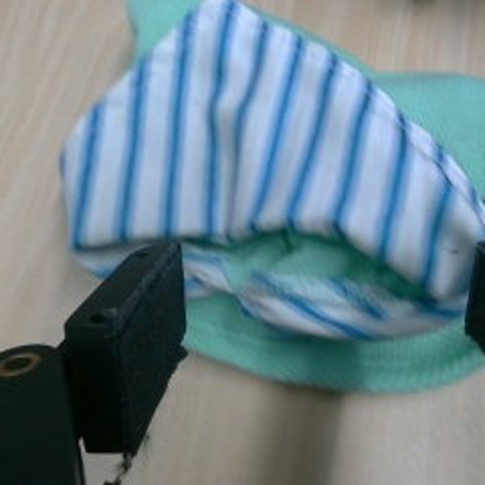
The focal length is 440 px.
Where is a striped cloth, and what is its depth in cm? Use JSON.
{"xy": [245, 154], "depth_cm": 13.5}
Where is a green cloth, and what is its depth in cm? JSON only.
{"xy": [479, 116], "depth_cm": 16.0}
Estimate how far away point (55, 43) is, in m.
0.19
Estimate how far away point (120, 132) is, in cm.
14.5
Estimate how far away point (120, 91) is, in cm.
14.7
